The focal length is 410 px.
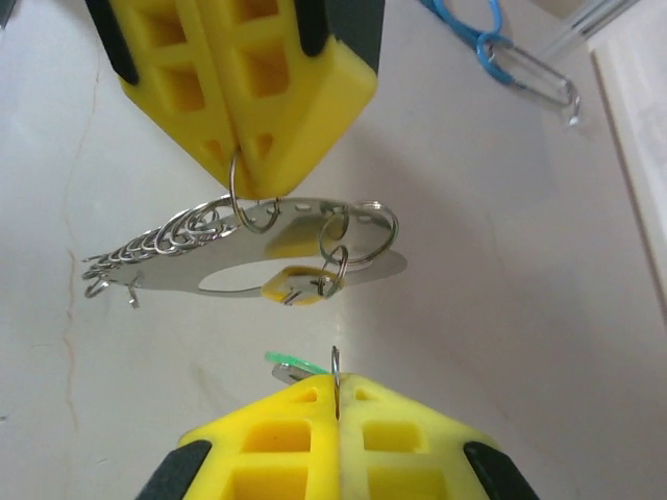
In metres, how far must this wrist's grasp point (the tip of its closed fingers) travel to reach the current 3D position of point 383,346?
0.218

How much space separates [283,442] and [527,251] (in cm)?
41.1

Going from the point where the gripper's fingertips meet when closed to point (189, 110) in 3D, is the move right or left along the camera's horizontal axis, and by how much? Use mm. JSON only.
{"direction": "left", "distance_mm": 33}

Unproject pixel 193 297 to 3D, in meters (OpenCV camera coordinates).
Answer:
(-0.085, 0.029, 0.253)

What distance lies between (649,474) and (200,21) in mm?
538

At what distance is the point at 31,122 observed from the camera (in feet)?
0.791

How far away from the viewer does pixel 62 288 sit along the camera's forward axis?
0.727ft

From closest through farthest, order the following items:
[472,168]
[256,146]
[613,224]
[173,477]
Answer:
[173,477] → [256,146] → [472,168] → [613,224]

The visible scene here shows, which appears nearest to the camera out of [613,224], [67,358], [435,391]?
[67,358]

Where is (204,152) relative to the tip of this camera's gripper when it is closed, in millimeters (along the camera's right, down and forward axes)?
(-31, -56, 1)

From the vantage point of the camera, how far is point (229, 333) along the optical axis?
25.6 cm

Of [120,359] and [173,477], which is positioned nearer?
[173,477]

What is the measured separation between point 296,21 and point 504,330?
358mm

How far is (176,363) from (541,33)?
672 mm

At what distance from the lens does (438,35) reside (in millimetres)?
471

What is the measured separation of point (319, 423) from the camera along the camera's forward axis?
0.069 m

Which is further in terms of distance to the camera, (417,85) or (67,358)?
(417,85)

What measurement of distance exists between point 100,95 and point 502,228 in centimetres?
36.7

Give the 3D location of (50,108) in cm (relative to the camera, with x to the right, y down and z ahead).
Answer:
(-17.2, -8.7, 24.9)

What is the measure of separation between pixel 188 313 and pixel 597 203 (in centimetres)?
52.0

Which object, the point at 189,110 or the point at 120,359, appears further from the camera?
the point at 120,359

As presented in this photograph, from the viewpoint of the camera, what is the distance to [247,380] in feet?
0.826

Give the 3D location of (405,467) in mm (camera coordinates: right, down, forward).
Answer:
(11, 31, 58)

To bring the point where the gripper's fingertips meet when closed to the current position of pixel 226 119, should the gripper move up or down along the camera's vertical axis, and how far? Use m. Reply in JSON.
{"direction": "up", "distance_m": 0.062}

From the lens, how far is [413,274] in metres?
0.341

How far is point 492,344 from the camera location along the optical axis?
358mm

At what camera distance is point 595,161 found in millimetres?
556
